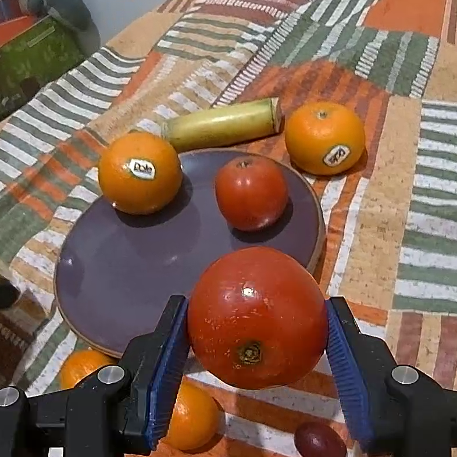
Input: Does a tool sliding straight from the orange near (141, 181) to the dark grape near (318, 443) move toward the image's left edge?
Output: no
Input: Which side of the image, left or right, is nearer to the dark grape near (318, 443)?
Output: right
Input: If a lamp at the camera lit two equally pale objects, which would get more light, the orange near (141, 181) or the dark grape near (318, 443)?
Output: the dark grape
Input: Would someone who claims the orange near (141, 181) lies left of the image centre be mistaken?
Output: no
